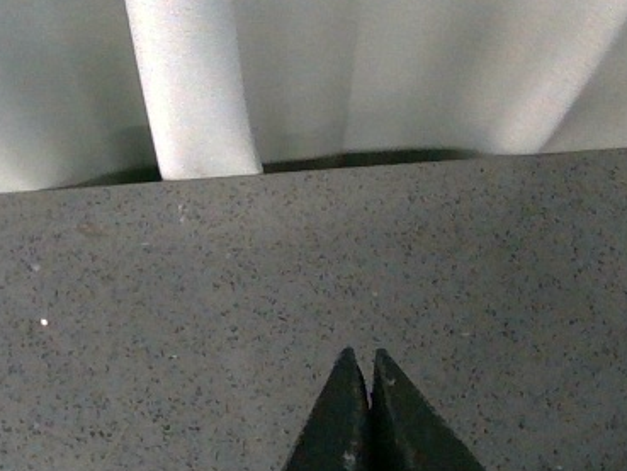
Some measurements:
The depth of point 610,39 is 30.4 centimeters.
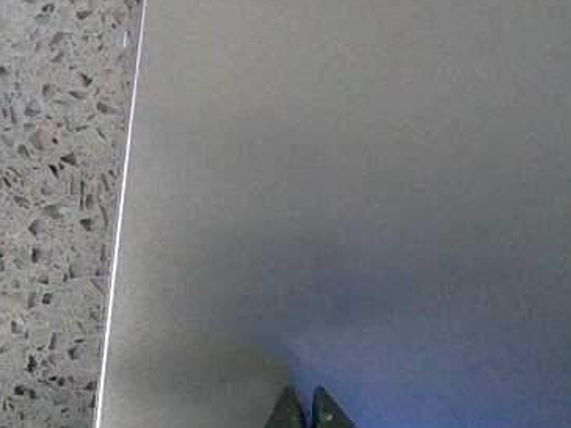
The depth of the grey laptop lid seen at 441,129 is 11.8 centimeters.
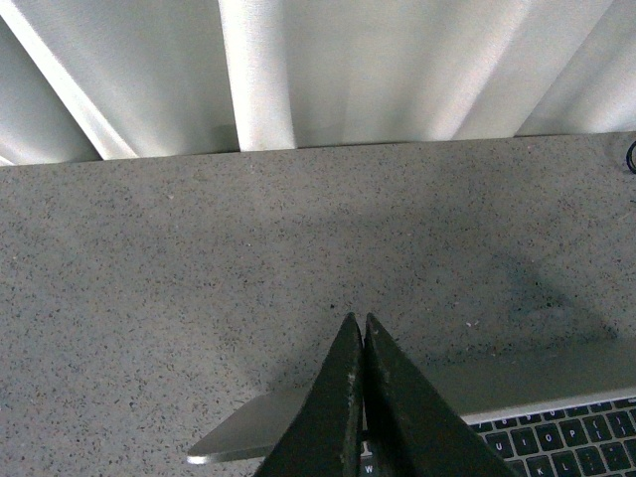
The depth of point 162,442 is 27.4 centimeters.
